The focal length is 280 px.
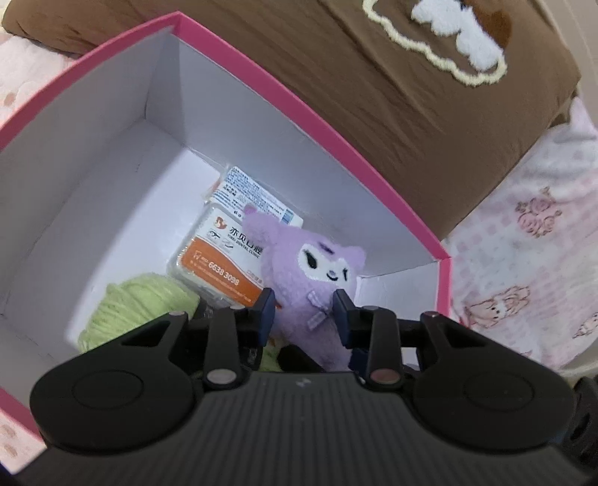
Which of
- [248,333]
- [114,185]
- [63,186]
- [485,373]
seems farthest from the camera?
[114,185]

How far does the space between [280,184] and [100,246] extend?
148 mm

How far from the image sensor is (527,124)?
223 millimetres

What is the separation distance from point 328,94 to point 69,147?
0.673 feet

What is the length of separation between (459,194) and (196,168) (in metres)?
0.263

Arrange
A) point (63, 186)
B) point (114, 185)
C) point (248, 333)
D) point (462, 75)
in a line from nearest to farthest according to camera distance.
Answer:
point (248, 333)
point (63, 186)
point (114, 185)
point (462, 75)

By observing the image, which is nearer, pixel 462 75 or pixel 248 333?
pixel 248 333

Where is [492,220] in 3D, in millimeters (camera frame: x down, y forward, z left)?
(-19, 339, -277)

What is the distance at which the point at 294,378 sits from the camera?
0.062 m

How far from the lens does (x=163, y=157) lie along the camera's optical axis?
207 millimetres

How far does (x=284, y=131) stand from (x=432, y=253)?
0.529 ft

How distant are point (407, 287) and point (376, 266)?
0.039m

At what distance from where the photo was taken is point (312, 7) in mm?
181

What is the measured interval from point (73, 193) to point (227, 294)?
13.8 centimetres

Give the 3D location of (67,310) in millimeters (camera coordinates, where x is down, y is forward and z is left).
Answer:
(50, 129, 151)

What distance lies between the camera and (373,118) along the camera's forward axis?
0.239m

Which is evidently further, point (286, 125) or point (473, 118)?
point (473, 118)

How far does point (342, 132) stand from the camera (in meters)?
0.245

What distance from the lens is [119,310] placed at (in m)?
0.110

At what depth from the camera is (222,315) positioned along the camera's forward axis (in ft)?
0.310

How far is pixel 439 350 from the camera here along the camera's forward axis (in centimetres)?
6.8

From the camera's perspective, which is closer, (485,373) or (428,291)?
(485,373)

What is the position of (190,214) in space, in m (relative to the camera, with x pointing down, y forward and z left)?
(-0.015, 0.209, 0.087)
